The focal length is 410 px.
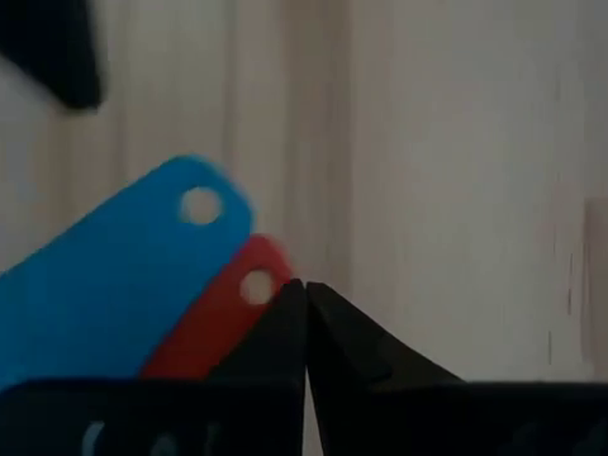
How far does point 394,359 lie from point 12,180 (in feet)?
0.47

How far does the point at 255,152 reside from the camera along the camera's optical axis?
159 mm

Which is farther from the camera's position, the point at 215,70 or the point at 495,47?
the point at 495,47

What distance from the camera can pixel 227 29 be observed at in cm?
15.9

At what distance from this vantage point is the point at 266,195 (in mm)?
159

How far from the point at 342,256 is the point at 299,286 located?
2.70 inches

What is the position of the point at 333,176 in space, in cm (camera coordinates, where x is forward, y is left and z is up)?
(16.7, -1.2, 2.1)

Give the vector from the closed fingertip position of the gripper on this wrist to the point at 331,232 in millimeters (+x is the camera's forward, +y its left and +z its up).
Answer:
(55, -9, 18)

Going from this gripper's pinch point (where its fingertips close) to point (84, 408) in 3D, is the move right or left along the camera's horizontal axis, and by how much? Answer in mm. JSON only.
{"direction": "left", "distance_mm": 20}

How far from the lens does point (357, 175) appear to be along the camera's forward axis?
0.554 feet

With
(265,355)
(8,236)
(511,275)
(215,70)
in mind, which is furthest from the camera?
(511,275)

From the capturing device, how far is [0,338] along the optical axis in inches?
2.83

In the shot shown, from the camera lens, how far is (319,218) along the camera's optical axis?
16.4 centimetres

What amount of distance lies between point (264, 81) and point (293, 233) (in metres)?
0.06

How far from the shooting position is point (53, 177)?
0.462ft

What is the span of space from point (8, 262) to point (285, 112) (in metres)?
0.12

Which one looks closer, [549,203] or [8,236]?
[8,236]

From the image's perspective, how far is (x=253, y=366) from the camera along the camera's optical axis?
0.201ft

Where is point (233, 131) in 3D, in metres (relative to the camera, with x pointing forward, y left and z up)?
(0.158, 0.028, 0.038)

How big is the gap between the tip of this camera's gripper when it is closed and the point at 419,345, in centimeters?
8.2

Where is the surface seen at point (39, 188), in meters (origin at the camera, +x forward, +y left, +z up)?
(0.140, 0.095, 0.014)

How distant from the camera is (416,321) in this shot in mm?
172

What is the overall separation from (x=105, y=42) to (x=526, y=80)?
17.9 cm

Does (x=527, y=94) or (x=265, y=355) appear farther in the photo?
(x=527, y=94)

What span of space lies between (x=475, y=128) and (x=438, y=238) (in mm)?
51

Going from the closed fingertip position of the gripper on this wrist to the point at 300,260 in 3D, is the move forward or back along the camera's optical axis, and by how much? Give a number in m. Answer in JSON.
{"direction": "forward", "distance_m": 0.051}

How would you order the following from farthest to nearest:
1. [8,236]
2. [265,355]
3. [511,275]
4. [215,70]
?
[511,275]
[215,70]
[8,236]
[265,355]
